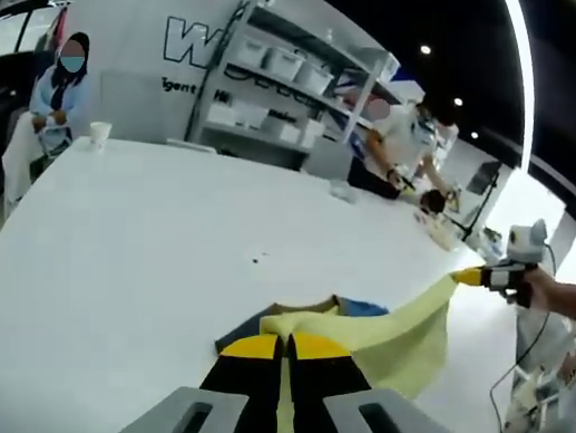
(1) Is it the case that pixel (232, 95) is closer to the camera than the big white table at (119, 249)? Write 1 for yes and 0 for no.
Solution: 0
(2) Is it the case that pixel (163, 240) is closer to the camera than pixel (234, 53)? Write 1 for yes and 0 for no.
Solution: 1
(3) Is it the case that pixel (261, 135) is closer to the camera than pixel (188, 225)? Write 1 for yes and 0 for no.
Solution: 0
(4) Is it the case that pixel (205, 80) is closer to the camera than pixel (474, 147)? Write 1 for yes and 0 for no.
Solution: 1
